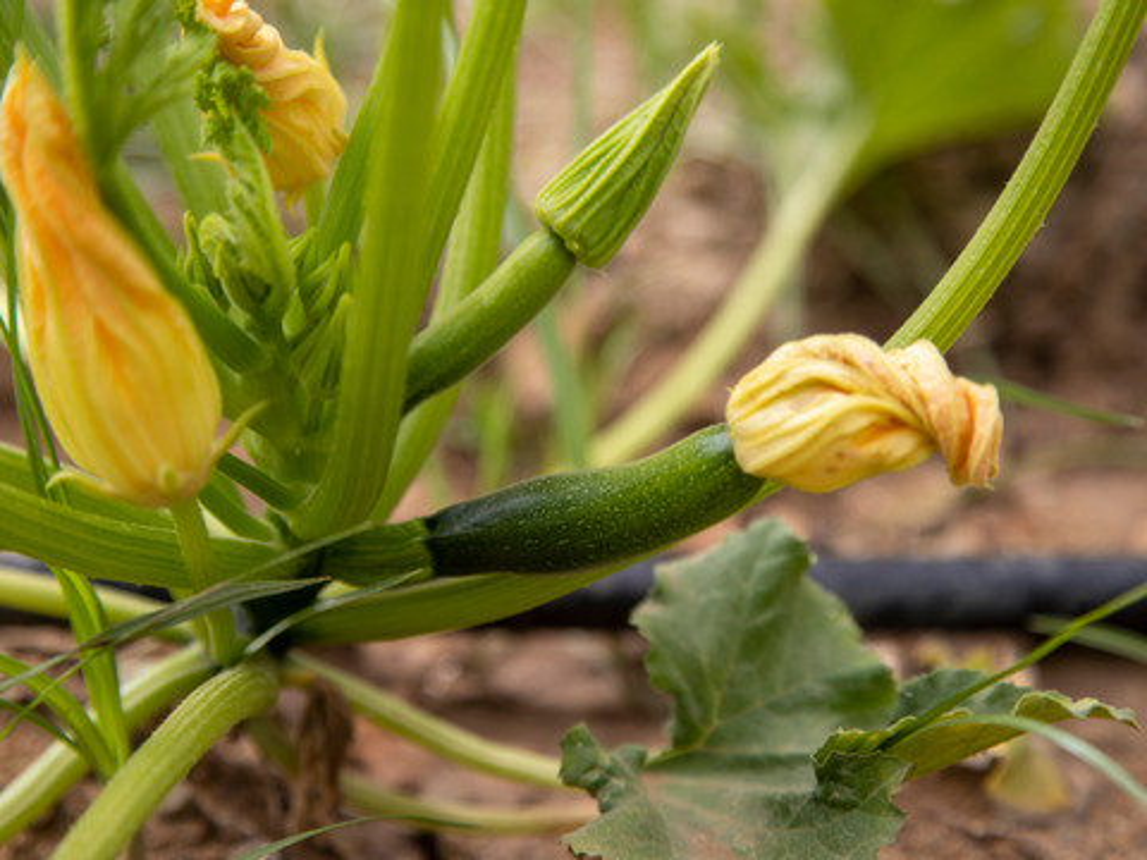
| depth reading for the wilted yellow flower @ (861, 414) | 52.2 centimetres |
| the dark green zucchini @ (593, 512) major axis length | 9.8 centimetres |
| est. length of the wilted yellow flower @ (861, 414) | 7.4 centimetres |
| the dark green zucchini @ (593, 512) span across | 2.7 centimetres |
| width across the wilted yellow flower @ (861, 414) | 3.8 centimetres |
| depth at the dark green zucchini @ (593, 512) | 56.6 centimetres |
